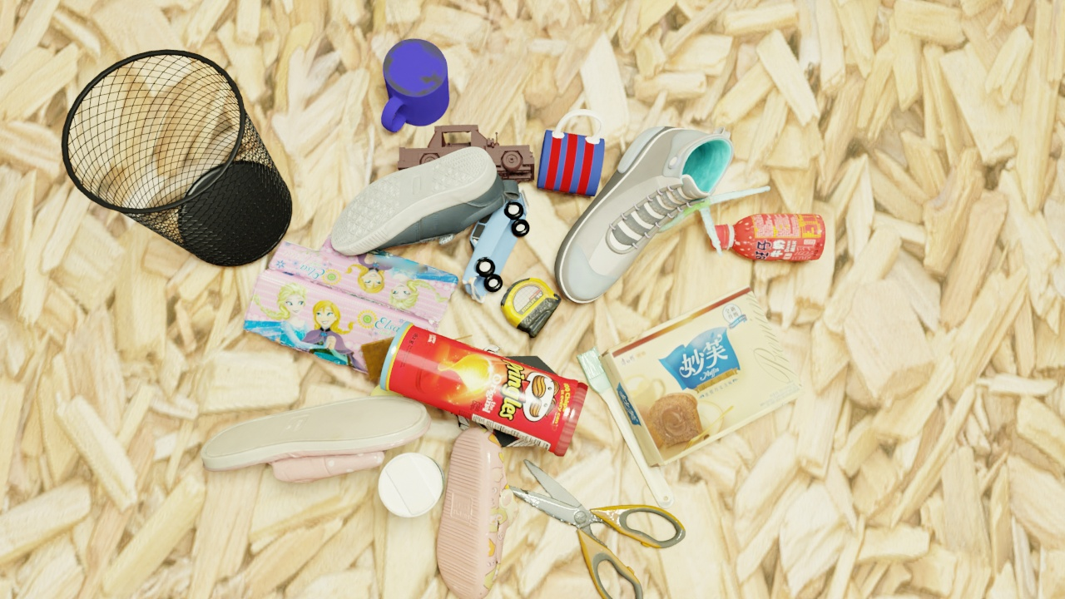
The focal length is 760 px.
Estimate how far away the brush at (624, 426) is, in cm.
94.8
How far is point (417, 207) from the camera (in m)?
0.894
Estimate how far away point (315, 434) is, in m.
0.835
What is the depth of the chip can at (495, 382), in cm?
84.0
